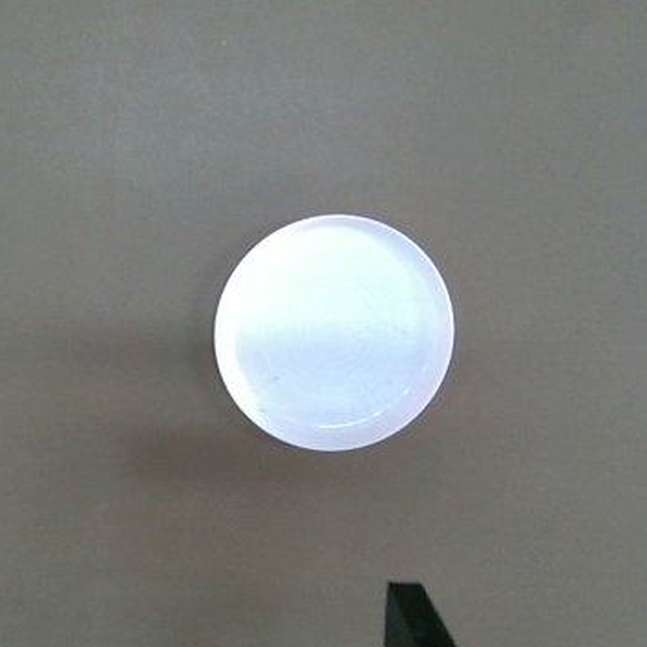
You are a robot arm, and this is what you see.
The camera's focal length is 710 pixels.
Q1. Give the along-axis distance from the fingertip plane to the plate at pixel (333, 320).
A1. 40.5 cm

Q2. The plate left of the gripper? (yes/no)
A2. No

